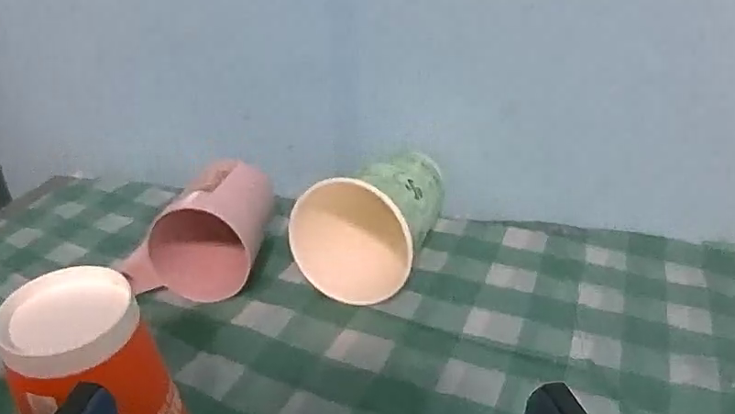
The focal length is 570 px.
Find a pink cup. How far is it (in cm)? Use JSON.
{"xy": [200, 247], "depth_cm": 41.7}
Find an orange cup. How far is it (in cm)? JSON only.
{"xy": [72, 326], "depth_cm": 19.6}
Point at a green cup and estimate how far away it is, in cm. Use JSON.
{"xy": [357, 230], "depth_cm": 42.2}
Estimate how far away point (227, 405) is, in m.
0.306
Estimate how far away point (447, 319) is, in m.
0.365
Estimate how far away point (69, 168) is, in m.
0.637
